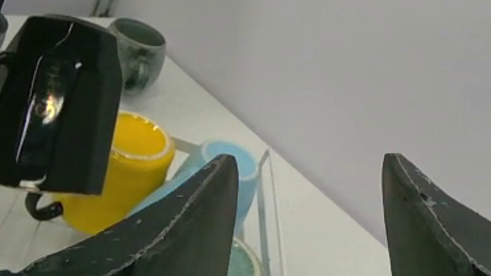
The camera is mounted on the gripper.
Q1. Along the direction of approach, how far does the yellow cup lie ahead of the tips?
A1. 17.1 centimetres

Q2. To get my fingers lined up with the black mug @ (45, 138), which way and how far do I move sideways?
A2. left 16.2 centimetres

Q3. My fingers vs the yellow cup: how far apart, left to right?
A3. left 14.9 centimetres

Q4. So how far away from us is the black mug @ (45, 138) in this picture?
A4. 30.9 centimetres

